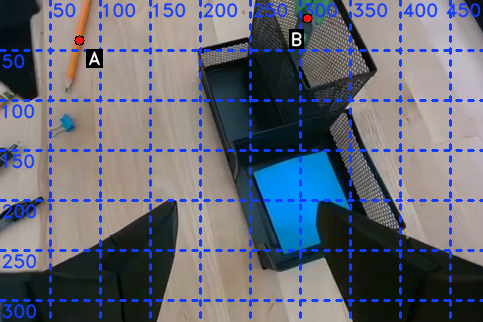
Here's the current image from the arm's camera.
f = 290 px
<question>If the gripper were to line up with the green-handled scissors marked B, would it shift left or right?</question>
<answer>right</answer>
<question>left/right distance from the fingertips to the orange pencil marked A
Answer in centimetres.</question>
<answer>left 16.2 centimetres</answer>
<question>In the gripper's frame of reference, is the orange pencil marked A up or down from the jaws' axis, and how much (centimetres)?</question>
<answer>up 7.0 centimetres</answer>
